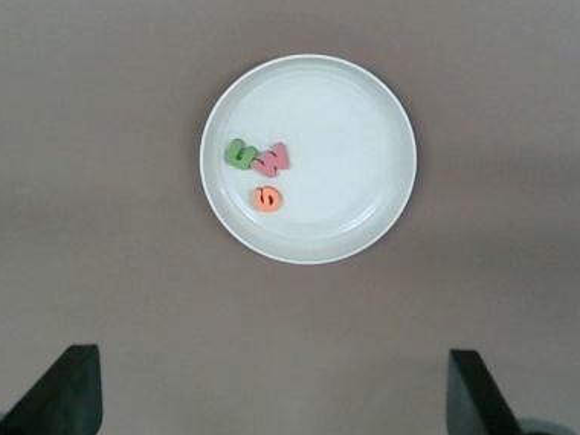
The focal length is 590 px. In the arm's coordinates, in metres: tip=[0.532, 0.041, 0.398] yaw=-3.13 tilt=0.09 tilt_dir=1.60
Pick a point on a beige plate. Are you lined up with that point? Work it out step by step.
Beige plate: pixel (345, 107)
Going straight down, the gripper lands at: (301, 124)
Gap right in the picture ≈ 0.041 m
Gap up in the picture ≈ 0.016 m
Picture right, in the arm's axes = (cos(yaw), sin(yaw)) = (cos(-3.13), sin(-3.13)) = (-1.000, -0.012)
Picture up, in the arm's axes = (-sin(yaw), cos(yaw)) = (0.012, -1.000)
Move = gap right × picture right + gap up × picture up = 0.041 × (-1.000, -0.012) + 0.016 × (0.012, -1.000) = (-0.041, -0.016) m
Target = tip + move = (0.532, 0.041) + (-0.041, -0.016) = (0.491, 0.025) m
Length of the move = √((-0.041)² + (-0.016)²) = 0.044 m
Lined up (within 0.02 m)? 0.044 ≥ 0.02, so no
